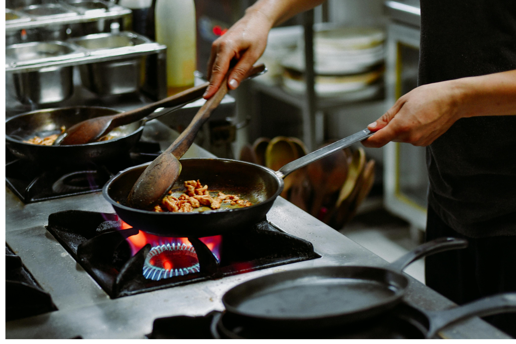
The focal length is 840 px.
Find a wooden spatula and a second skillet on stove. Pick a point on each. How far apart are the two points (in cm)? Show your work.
Wooden spatula: at (130, 116), depth ≈ 151.3 cm
Second skillet on stove: at (327, 293), depth ≈ 105.0 cm
Difference across the image ≈ 40.2 cm
Depth difference = 151.3 - 105.0 = 46.3 cm
Total distance = √(difference across the image² + depth difference²) = √(40.2² + 46.3²) = 61.3 cm
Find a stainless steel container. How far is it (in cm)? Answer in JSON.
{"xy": [112, 69], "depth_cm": 174.1}
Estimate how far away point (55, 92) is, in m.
1.700
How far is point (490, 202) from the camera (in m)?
1.426
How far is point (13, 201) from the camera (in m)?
1.404
